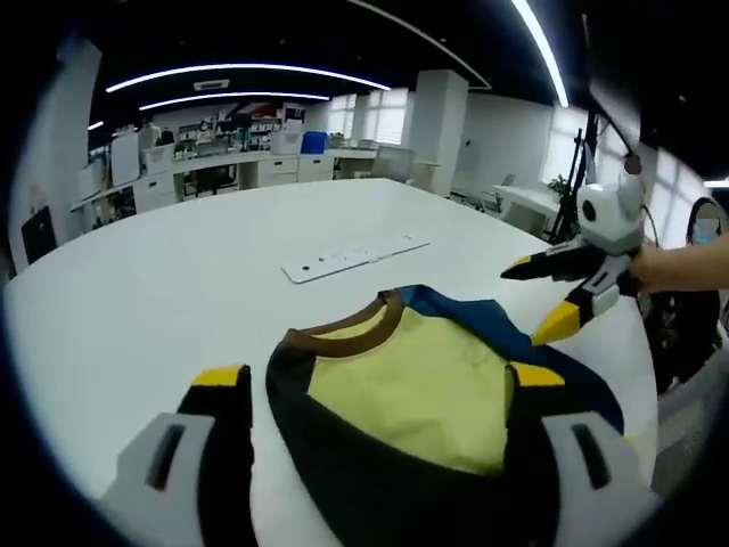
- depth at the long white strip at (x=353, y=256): 40.3 cm.
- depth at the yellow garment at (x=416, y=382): 20.1 cm.
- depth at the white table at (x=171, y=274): 28.5 cm.
